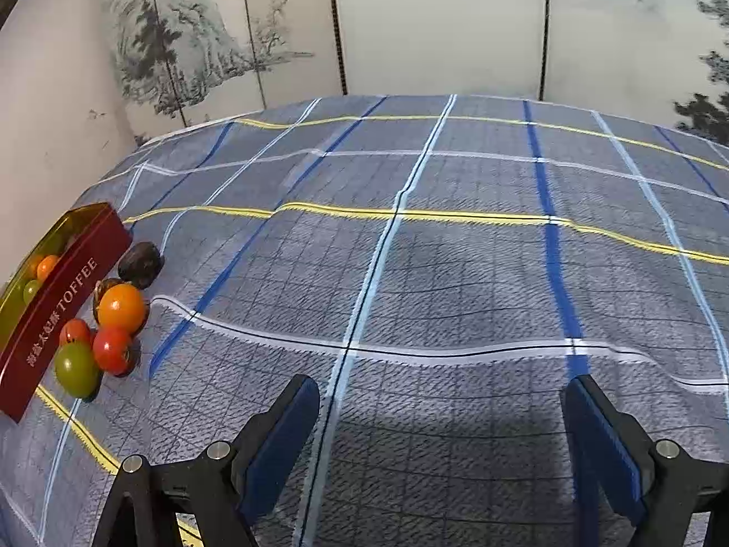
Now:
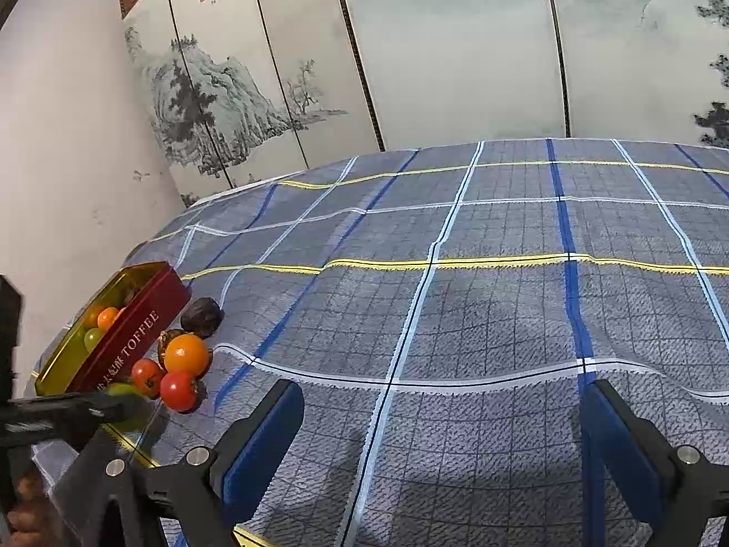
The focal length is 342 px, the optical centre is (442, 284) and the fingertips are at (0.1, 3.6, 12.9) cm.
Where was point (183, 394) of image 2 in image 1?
[117, 354]
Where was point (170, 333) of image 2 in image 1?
[106, 283]
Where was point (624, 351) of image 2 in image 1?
[612, 331]
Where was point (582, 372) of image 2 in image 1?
[571, 353]
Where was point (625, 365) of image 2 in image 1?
[615, 352]
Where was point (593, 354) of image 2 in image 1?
[582, 335]
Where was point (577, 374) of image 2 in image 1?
[565, 355]
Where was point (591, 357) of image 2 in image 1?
[580, 338]
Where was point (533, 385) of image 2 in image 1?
[514, 361]
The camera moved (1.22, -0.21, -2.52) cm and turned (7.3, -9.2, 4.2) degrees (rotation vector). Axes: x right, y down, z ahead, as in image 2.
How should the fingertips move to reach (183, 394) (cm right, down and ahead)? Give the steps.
In image 1: (117, 354)
Lens distortion: too large to triangulate
Depth ≈ 17.5 cm
Right of the camera ≈ -17.7 cm
Down from the camera ≈ 7.5 cm
Offset = (right, down, depth) − fingertips = (-17.7, 7.5, 17.5) − (0.1, 3.6, 12.9) = (-17.8, 3.9, 4.6) cm
Would the fingertips close on that exact spot? no
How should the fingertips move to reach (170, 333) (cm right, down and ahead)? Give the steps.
In image 1: (106, 283)
Lens distortion: too large to triangulate
Depth ≈ 22.4 cm
Right of the camera ≈ -23.5 cm
Down from the camera ≈ 4.2 cm
Offset = (right, down, depth) − fingertips = (-23.5, 4.2, 22.4) − (0.1, 3.6, 12.9) = (-23.6, 0.6, 9.5) cm
Would the fingertips close on that exact spot? no
